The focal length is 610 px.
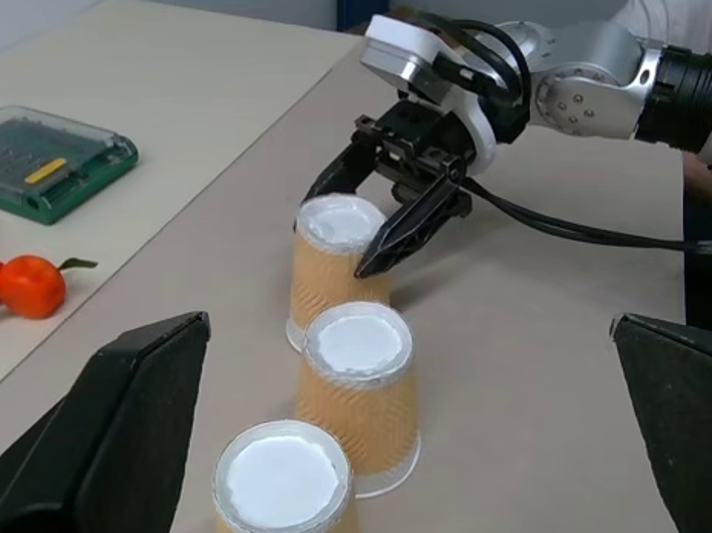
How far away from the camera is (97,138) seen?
0.529m

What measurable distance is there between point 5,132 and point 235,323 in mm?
317

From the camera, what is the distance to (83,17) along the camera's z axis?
852 mm

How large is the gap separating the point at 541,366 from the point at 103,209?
36.1cm

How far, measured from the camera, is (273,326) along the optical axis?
392 mm

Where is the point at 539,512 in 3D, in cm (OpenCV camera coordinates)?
(9.2, 12.3, 29.3)

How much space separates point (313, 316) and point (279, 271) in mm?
80

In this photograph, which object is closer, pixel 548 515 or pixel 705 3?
pixel 548 515

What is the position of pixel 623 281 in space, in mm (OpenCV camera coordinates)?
(193, 11, 432)

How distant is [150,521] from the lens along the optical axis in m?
0.075

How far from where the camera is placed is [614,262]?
1.468ft

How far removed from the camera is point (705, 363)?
77mm

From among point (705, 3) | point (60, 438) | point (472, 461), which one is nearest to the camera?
point (60, 438)

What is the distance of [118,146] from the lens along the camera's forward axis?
1.734ft

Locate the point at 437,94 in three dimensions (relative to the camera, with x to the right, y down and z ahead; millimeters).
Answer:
(48, -101, 358)

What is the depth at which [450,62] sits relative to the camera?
0.338 metres

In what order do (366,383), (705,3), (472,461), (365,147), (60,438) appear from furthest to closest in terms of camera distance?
(705,3)
(365,147)
(472,461)
(366,383)
(60,438)

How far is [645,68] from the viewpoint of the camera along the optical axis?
0.349 meters

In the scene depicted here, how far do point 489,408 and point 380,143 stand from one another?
177 millimetres

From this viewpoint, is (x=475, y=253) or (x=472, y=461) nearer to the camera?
(x=472, y=461)

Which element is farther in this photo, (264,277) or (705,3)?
(705,3)

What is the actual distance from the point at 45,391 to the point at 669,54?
0.414 meters

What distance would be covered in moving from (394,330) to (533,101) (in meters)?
0.189
